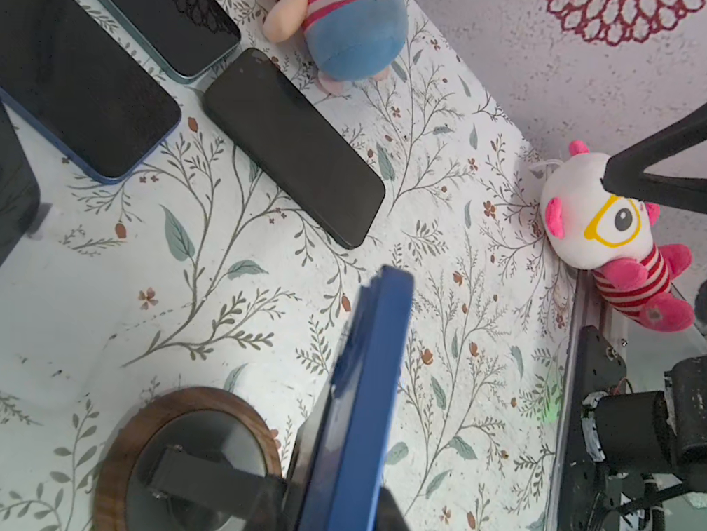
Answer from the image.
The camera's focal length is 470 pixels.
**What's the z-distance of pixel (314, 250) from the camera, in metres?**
About 0.33m.

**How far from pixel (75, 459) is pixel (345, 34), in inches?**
About 12in.

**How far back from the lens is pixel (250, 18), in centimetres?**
About 35cm.

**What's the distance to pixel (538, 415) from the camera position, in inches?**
About 17in.

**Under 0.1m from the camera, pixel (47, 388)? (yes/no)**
No.

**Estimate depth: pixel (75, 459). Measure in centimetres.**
About 21cm.

